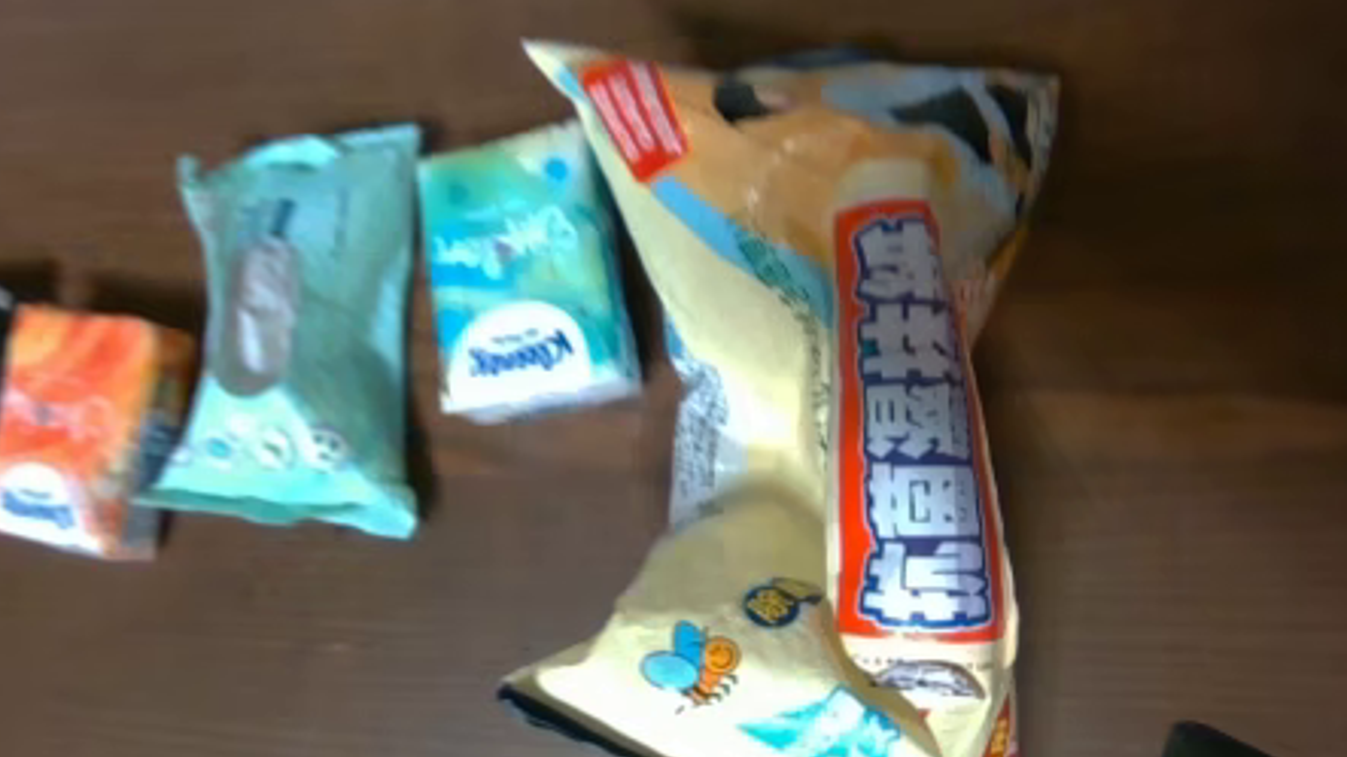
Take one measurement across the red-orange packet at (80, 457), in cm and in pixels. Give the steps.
Physical size ~ 7.2 cm
Endpoints: (63, 550), (108, 317)
Size in the image = sqrt((108 - 63)**2 + (550 - 317)**2) = 237 px
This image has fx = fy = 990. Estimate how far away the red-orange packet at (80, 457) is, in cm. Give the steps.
Distance from the camera = focal length * physical size / size in the image = 990 * 7.2 / 237 = 30.1 cm
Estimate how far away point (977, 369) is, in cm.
25.7
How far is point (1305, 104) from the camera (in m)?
0.241
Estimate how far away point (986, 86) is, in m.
0.220
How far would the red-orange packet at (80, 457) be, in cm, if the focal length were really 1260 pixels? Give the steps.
Distance from the camera = focal length * physical size / size in the image = 1260 * 7.2 / 237 = 38.3 cm
